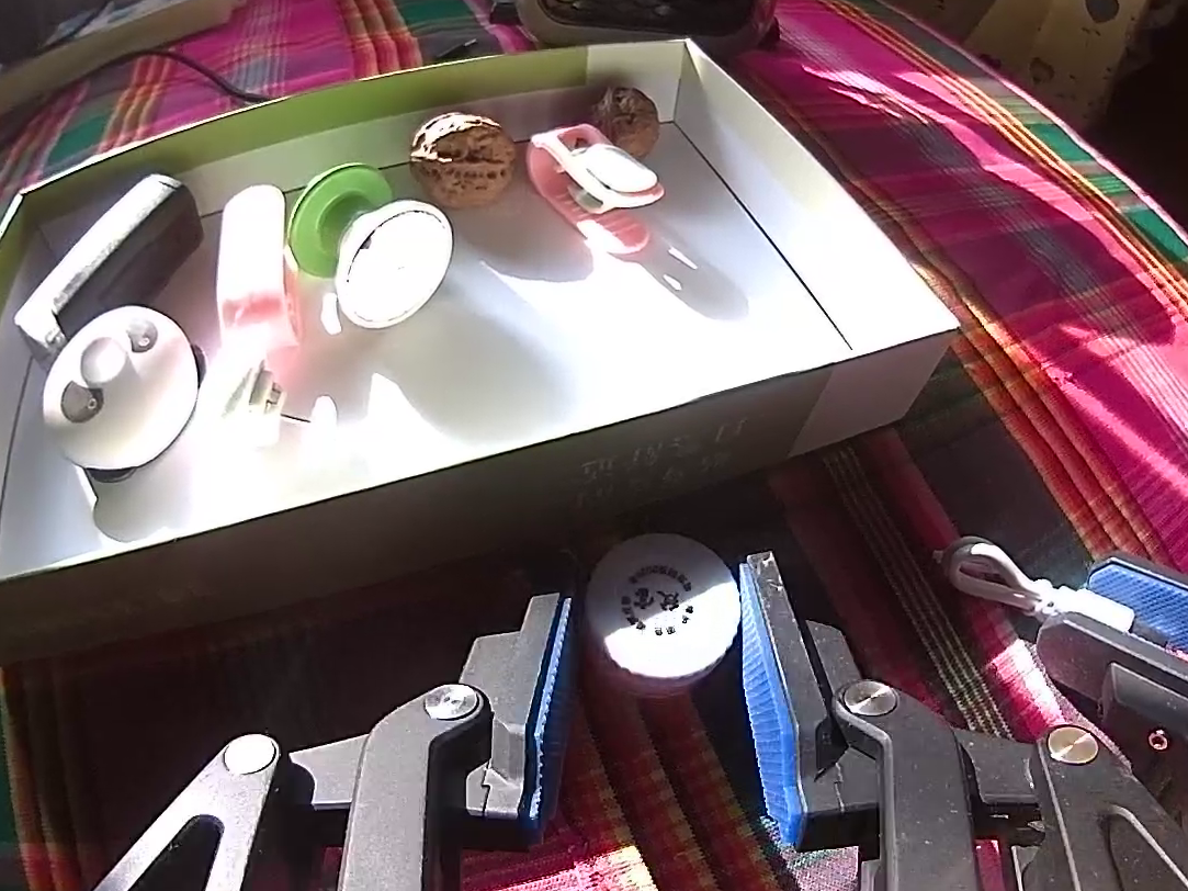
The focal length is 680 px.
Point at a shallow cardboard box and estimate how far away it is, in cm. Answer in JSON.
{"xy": [679, 465], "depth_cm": 13.3}
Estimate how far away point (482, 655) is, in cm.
9.0
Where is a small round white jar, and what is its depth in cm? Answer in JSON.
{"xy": [663, 619], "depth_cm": 10.8}
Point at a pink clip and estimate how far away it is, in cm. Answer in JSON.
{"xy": [597, 180], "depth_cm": 18.1}
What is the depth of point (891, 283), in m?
0.155
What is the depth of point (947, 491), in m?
0.157
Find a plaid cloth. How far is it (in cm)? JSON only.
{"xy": [1041, 224], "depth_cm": 24.0}
